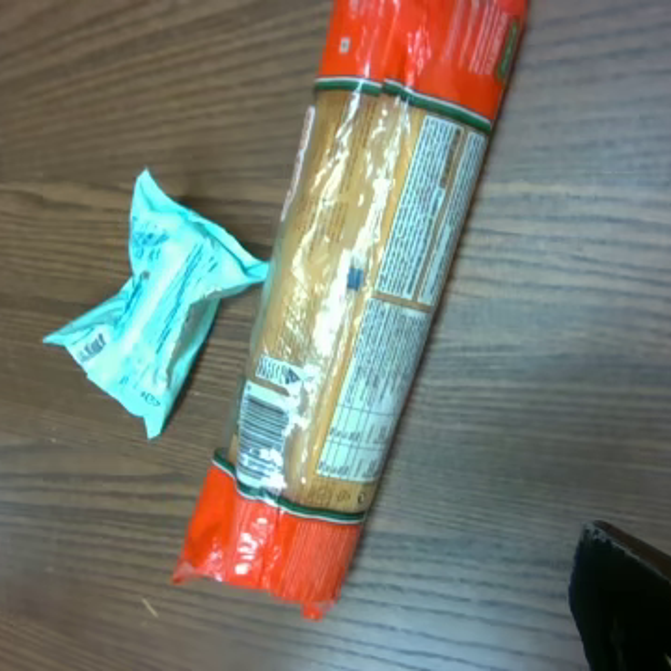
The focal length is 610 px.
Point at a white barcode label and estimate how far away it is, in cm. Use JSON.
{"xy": [263, 427], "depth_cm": 26.9}
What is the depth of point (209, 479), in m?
0.295
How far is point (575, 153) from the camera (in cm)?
25.9
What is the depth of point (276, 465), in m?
0.266
